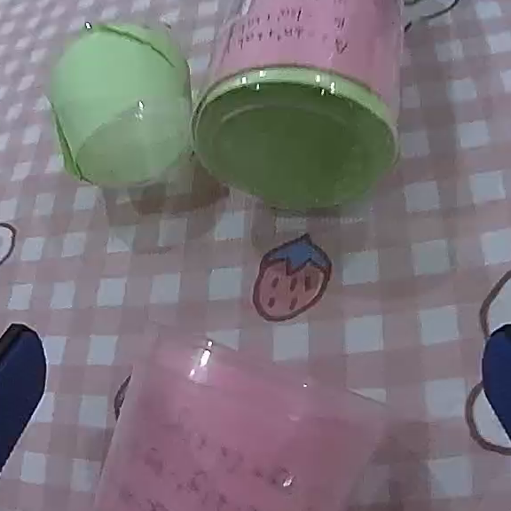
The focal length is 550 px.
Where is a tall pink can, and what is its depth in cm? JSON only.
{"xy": [308, 60], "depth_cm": 15.1}
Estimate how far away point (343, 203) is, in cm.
19.8
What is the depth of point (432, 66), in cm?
22.4
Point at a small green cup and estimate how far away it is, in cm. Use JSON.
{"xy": [121, 105], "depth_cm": 19.4}
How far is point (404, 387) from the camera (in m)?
0.153
